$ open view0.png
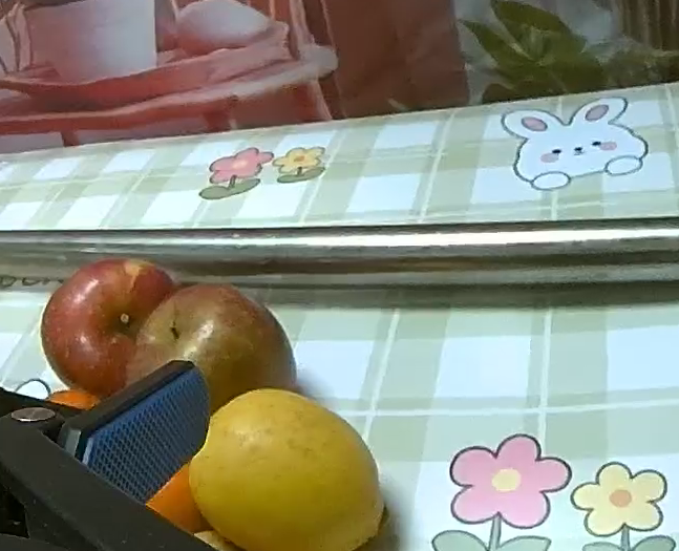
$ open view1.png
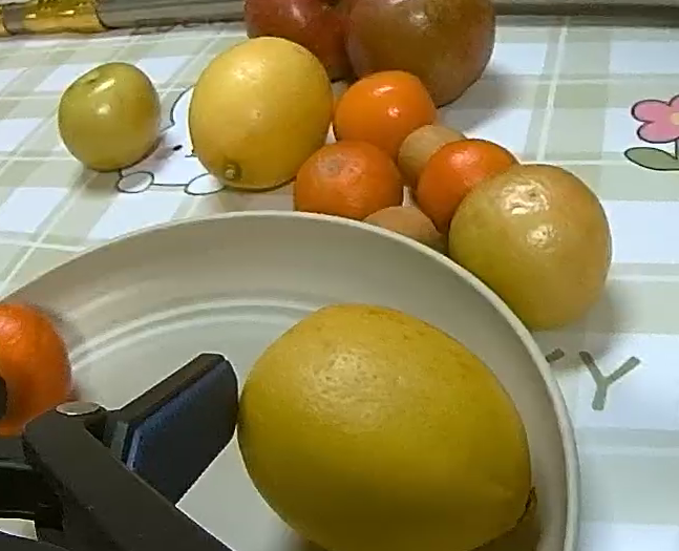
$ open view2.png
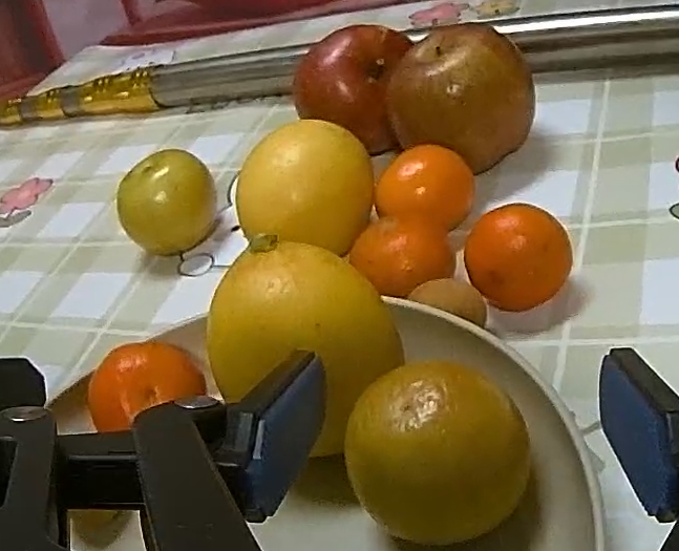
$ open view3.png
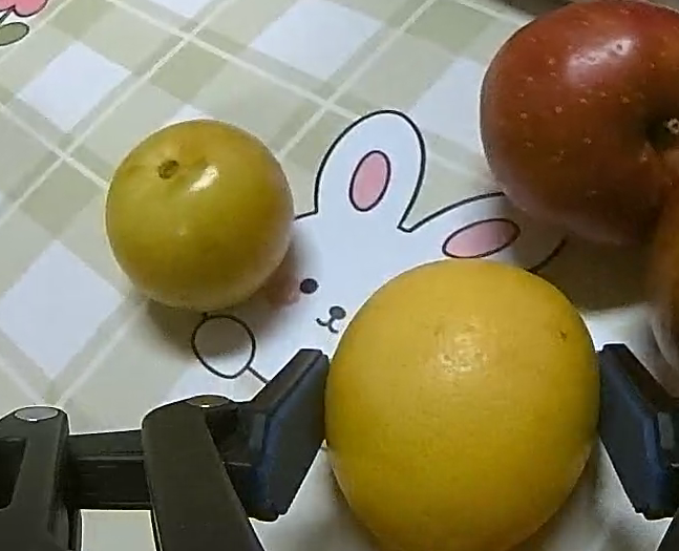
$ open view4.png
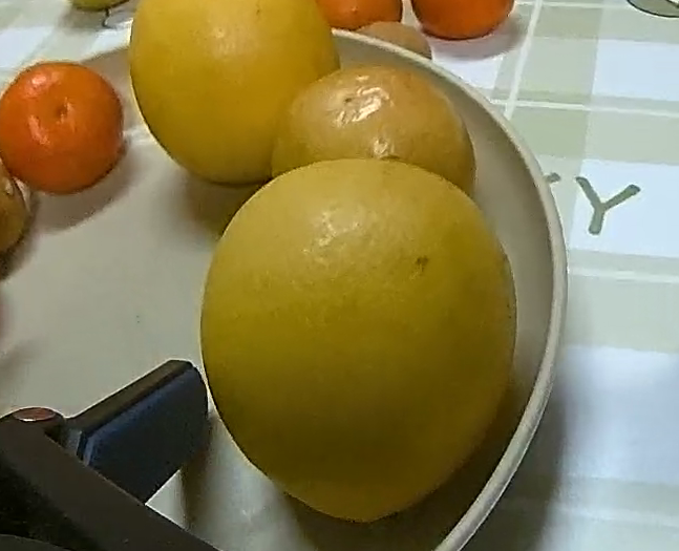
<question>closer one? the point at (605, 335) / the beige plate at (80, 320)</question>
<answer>The point at (605, 335)</answer>
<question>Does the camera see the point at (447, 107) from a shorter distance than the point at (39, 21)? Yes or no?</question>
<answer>Yes</answer>
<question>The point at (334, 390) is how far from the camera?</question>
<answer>10.4 cm</answer>
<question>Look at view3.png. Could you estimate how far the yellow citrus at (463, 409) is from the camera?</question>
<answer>12.3 cm</answer>
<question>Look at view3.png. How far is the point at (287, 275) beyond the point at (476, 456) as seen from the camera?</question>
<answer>8.9 cm</answer>
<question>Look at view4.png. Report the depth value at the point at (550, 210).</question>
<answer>15.4 cm</answer>
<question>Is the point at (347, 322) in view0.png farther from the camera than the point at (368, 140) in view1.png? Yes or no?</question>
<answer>Yes</answer>
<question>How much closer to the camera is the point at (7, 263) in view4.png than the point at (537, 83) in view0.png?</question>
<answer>43.2 cm</answer>
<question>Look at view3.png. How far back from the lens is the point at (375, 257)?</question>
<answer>20.9 cm</answer>
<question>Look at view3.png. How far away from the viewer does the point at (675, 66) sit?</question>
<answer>15.9 cm</answer>
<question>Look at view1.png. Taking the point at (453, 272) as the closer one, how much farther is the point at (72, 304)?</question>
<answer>5.0 cm</answer>
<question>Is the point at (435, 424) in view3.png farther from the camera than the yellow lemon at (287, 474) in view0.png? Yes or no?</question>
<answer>No</answer>
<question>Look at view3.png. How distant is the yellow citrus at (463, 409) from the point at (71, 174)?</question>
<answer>16.7 cm</answer>
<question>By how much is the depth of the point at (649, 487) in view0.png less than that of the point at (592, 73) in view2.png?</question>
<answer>13.4 cm</answer>
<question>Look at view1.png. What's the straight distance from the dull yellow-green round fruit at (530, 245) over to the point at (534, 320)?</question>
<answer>2.2 cm</answer>
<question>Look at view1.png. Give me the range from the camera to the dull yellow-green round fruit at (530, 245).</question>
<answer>20.5 cm</answer>
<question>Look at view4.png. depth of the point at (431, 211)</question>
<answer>11.4 cm</answer>
